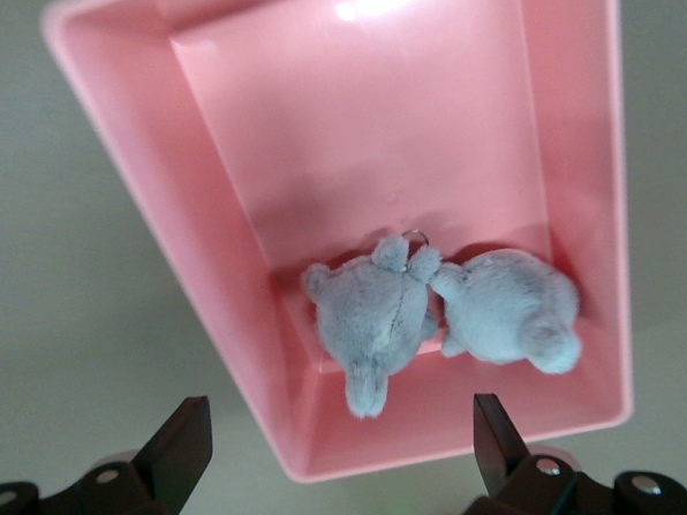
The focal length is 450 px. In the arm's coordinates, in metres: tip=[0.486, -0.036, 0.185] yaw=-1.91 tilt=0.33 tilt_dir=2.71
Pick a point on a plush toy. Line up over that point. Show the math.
Plush toy: pixel (511, 307)
Spot straight below the gripper: (361, 211)
Error right in the picture ≈ 0.099 m
Error up in the picture ≈ -0.040 m
Picture right, in the arm's axes = (cos(yaw), sin(yaw)) = (cos(-1.91), sin(-1.91)) = (-0.333, -0.943)
Picture up, in the arm's axes = (-sin(yaw), cos(yaw)) = (0.943, -0.333)
Move = error right * picture right + error up * picture up = 0.099 * (-0.333, -0.943) + (-0.040) * (0.943, -0.333) = (-0.071, -0.080) m
Target = tip + move = (0.486, -0.036) + (-0.071, -0.080) = (0.415, -0.116) m
Length of the move = sqrt((-0.071)^2 + (-0.080)^2) = 0.107 m
Already lined up (within 0.02 m)? 0.107 >= 0.02, so no
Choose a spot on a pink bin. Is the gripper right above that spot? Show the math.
Pink bin: pixel (291, 112)
Spot straight below the gripper: (361, 211)
Error right in the picture ≈ -0.047 m
Error up in the picture ≈ 0.074 m
Picture right, in the arm's axes = (cos(yaw), sin(yaw)) = (cos(-1.91), sin(-1.91)) = (-0.333, -0.943)
Picture up, in the arm's axes = (-sin(yaw), cos(yaw)) = (0.943, -0.333)
Move = error right * picture right + error up * picture up = -0.047 * (-0.333, -0.943) + 0.074 * (0.943, -0.333) = (0.085, 0.020) m
Target = tip + move = (0.486, -0.036) + (0.085, 0.020) = (0.571, -0.016) m
Length of the move = sqrt(0.085^2 + 0.020^2) = 0.087 m
Lined up (within 0.02 m)? 0.087 >= 0.02, so no
